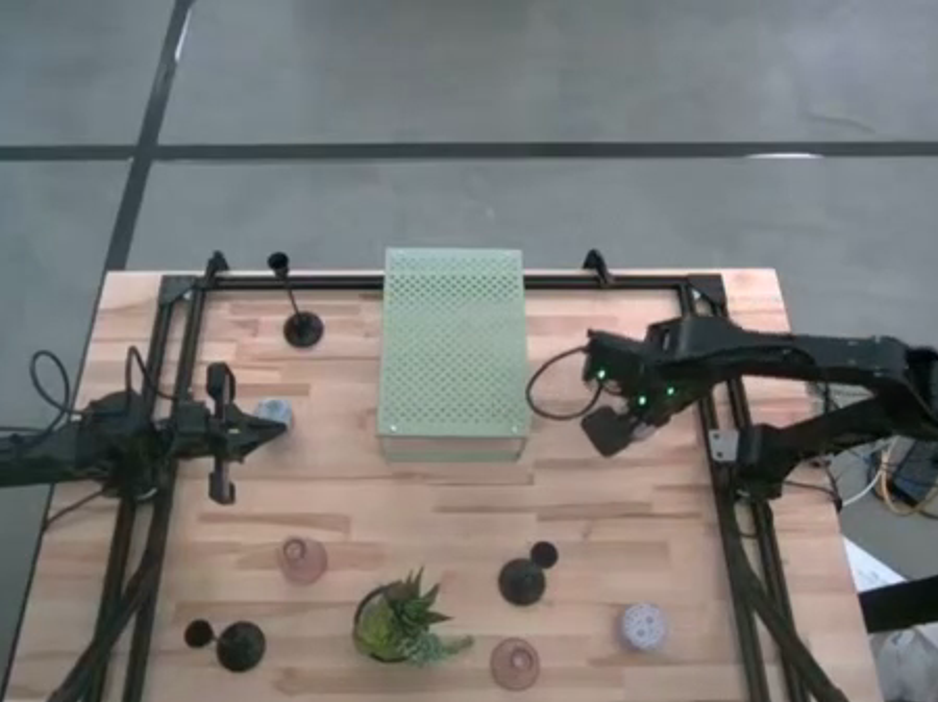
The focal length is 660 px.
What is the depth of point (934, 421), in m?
0.664
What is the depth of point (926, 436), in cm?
69.1
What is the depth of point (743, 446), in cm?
92.2
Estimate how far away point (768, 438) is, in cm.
89.7
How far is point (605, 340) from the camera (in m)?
0.794
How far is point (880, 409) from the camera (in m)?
0.738
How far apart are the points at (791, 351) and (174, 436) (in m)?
0.734
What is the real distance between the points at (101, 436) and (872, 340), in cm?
89.0
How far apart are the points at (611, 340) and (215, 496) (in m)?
0.523
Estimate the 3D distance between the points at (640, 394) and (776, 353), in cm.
18.5
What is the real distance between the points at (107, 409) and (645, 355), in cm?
64.5
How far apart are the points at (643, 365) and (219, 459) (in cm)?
54.7
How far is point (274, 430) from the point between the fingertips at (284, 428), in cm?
1.5
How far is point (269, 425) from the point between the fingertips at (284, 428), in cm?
2.0
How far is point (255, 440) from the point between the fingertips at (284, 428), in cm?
4.2
